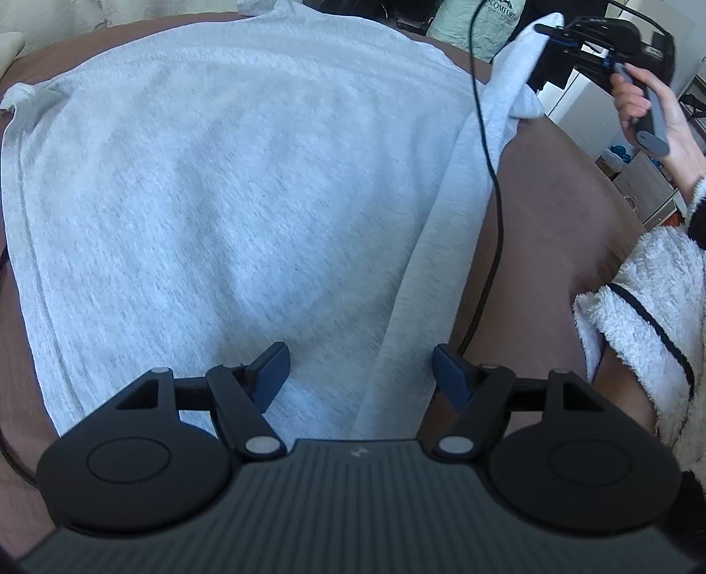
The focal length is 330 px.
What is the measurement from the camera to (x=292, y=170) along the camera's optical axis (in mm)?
203

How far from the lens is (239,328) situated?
0.483 feet

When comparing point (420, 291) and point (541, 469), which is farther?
point (420, 291)

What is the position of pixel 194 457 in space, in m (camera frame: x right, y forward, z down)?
(-0.033, 0.053, 0.035)

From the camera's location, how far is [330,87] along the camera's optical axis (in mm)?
272

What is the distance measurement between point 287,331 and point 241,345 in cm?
2.3

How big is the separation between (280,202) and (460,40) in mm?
1110

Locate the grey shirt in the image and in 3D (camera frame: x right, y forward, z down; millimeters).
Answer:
[230, 190], at (-76, 181, -55)

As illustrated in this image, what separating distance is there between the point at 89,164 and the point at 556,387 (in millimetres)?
273

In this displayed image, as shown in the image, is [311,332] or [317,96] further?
[317,96]

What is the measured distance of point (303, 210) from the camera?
190 mm

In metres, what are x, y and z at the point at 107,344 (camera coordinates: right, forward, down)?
(-0.117, 0.119, 0.029)

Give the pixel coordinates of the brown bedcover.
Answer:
(556, 211)

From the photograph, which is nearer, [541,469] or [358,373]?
[541,469]

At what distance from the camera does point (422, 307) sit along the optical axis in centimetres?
16.4

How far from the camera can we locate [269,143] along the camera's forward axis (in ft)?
0.687

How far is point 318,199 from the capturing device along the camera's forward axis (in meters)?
0.197

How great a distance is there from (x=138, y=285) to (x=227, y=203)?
6.9 centimetres

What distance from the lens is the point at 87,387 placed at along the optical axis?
0.345 feet
